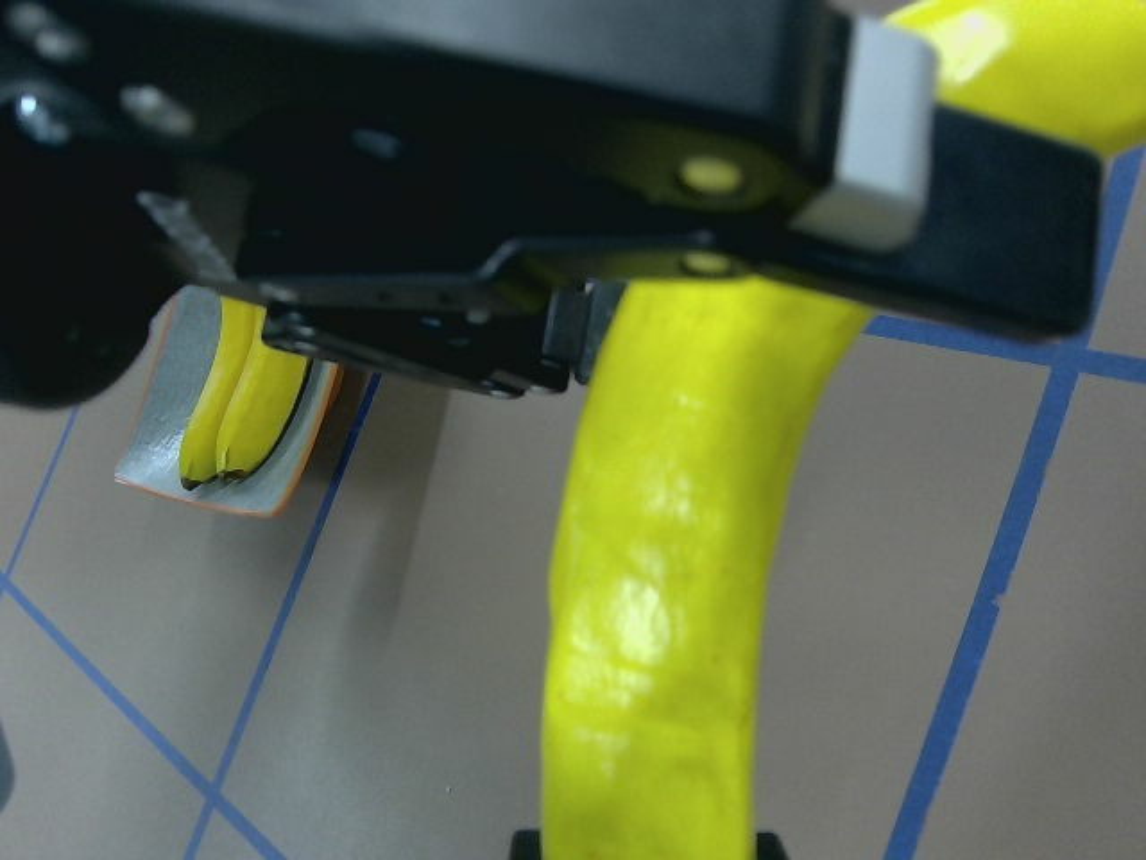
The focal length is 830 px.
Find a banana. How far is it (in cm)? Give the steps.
Location: (273, 380)
Edge pixels: (236, 389), (294, 407)
Span in the image = √((294 - 236)² + (407 - 389)²) = 61 px
Actual span ≈ 4.0 cm
Distance from the camera = focal length × actual span / span in the image = 830 × 4.0 / 61 = 54.4 cm
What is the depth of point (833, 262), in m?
0.084
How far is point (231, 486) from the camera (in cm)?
53.9
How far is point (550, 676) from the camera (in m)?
0.121
